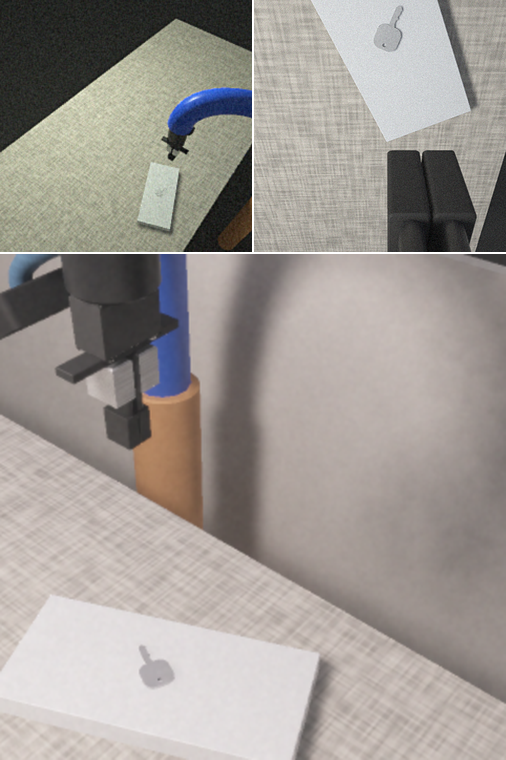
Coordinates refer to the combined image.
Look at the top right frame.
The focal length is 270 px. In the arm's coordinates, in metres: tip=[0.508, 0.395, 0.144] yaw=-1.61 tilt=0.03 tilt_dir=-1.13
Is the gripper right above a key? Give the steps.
Key: at (388, 33)
Where the gripper would land: (391, 26)
Gap right in the image: about -0.003 m
Gap up in the image: about -0.007 m
Image right, in the arm's axes = (cos(yaw), sin(yaw)) = (cos(-1.61), sin(-1.61)) = (-0.039, -0.999)
Image up, in the arm's axes = (-sin(yaw), cos(yaw)) = (0.999, -0.039)
Move = gap right * image right + gap up * image up = -0.003 * (-0.039, -0.999) + (-0.007) * (0.999, -0.039) = (-0.007, 0.003) m
New position = tip + move = (0.508, 0.395) + (-0.007, 0.003) = (0.501, 0.398) m
Distance to move = sqrt((-0.007)^2 + 0.003^2) = 0.008 m
Lined up (within 0.02 m)? 0.008 < 0.02, so yes
